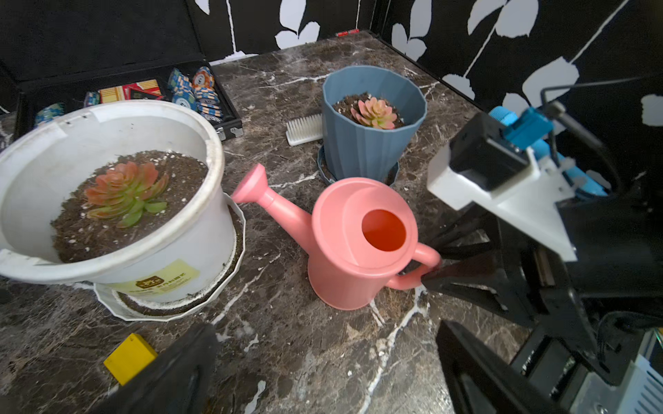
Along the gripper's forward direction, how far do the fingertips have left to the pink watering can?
About 9.9 centimetres.
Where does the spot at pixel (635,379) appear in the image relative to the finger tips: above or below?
Below.
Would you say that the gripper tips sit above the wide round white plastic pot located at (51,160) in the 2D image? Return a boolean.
False.
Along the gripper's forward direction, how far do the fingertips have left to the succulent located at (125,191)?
About 12.4 centimetres.
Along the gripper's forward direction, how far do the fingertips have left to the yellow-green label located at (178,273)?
About 10.0 centimetres.
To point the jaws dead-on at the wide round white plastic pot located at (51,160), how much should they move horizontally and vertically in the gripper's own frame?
Left: 24.0 centimetres, up: 2.6 centimetres.
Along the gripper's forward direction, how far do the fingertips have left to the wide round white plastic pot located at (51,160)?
About 13.4 centimetres.
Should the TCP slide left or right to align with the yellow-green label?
Left.
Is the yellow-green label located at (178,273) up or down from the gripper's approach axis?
Down.
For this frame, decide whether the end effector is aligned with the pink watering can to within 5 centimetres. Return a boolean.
True
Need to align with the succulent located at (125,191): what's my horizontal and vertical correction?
Left: 17.7 centimetres, up: 0.2 centimetres.
